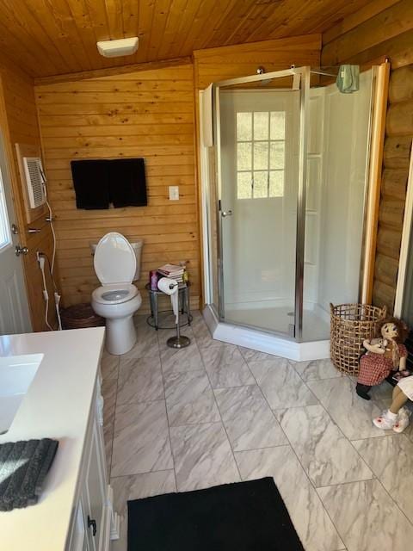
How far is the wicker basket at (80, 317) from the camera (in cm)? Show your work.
Edges: (61, 323), (104, 319)
Real size ≈ 36.4 cm
Size in pixels = √((104 − 61)² + (323 − 319)²) = 43 px
Focal length ≈ 430 px
Distance = focal length × real size ÷ size in pixels = 430 × 36.4 ÷ 43 = 364.0 cm
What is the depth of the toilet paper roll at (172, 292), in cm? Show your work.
Edges: (158, 281), (178, 322)
Real size ≈ 37.3 cm
Size in pixels = √((178 − 158)² + (322 − 281)²) = 46 px
Distance = focal length × real size ÷ size in pixels = 430 × 37.3 ÷ 46 = 348.7 cm
